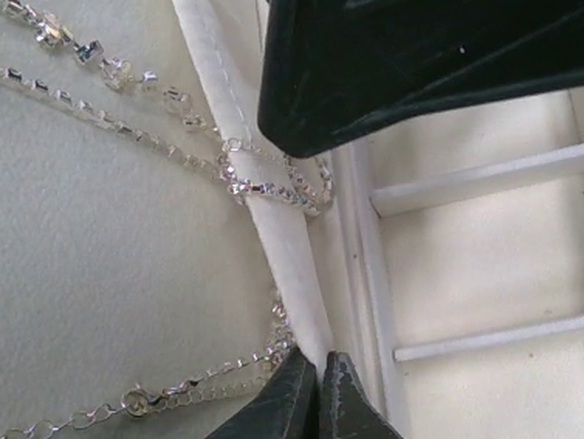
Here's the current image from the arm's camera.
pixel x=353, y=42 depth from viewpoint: 95 mm.
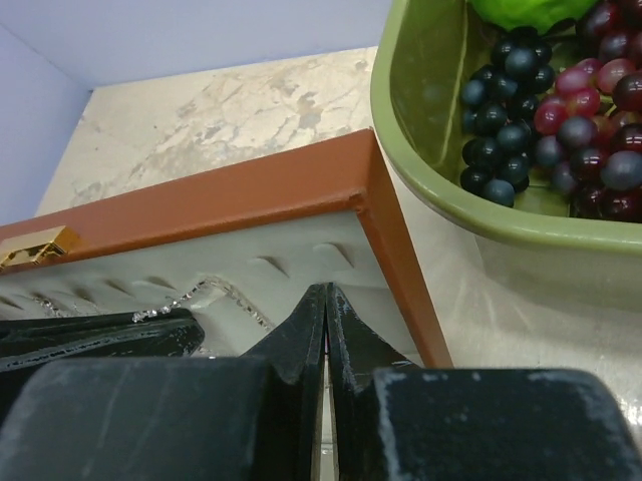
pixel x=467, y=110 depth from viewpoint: 271 mm.
